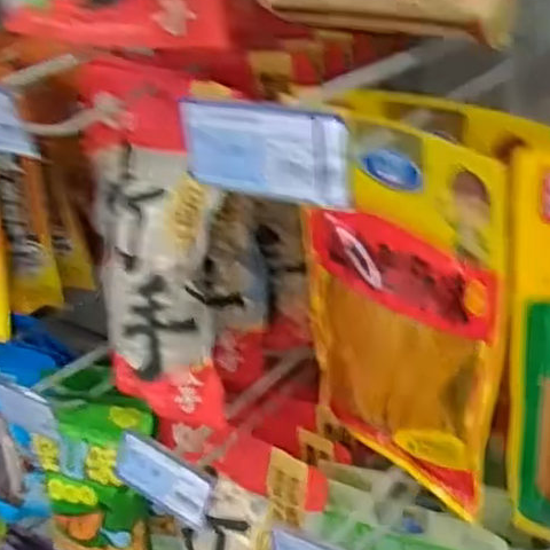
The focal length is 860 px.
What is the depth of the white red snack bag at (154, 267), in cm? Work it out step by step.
Edge pixels: (161, 67), (159, 417)
Physical size ≈ 26.4 cm
Size in the image = √((161 − 159)² + (417 − 67)²) = 350 px
Distance from the camera = focal length × physical size / size in the image = 860 × 26.4 / 350 = 64.9 cm
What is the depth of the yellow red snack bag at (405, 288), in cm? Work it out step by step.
Edge pixels: (431, 130), (431, 494)
Physical size ≈ 23.7 cm
Size in the image = 494 − 130 = 364 px
Distance from the camera = focal length × physical size / size in the image = 860 × 23.7 / 364 = 56.0 cm
